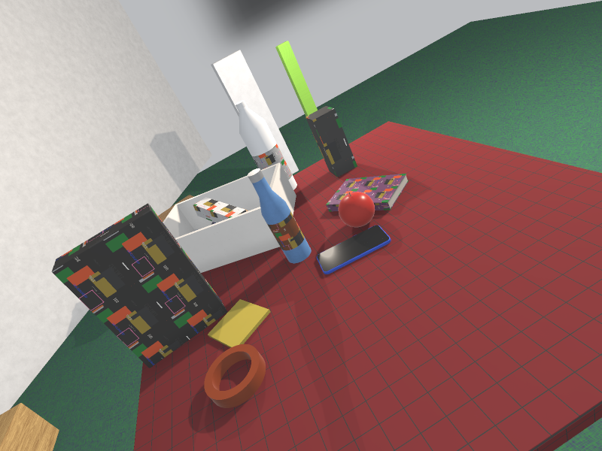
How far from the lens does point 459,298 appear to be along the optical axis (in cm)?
58.2

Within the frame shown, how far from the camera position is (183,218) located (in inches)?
47.51

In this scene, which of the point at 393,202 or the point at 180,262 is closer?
the point at 180,262

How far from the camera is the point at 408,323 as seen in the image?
23.00 inches

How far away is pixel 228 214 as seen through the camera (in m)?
0.98

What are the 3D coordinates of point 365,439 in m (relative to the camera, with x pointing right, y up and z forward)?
(0.082, -0.272, 0.469)

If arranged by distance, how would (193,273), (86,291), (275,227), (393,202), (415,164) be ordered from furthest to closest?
(415,164), (393,202), (275,227), (193,273), (86,291)

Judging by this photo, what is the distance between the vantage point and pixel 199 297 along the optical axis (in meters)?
0.77

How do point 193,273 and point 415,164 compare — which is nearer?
point 193,273

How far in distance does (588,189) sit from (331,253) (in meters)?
0.48

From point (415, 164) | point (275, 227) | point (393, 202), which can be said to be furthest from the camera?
point (415, 164)

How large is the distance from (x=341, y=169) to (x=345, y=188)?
0.14 m

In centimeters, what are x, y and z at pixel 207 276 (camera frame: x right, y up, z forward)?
(-24.9, -13.5, 98.2)

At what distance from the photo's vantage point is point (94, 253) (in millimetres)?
659

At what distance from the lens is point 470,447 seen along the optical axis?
1.355ft

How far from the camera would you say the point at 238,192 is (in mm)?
1153

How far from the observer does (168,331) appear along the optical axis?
76.4cm

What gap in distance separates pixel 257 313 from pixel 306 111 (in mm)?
1738

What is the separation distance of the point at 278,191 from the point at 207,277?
11.69 inches

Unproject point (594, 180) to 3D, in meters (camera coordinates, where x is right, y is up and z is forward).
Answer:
(0.528, 0.082, 0.665)

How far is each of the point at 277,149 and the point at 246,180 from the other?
137 millimetres

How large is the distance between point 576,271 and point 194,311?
2.224 ft

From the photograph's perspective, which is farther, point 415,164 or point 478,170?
point 415,164
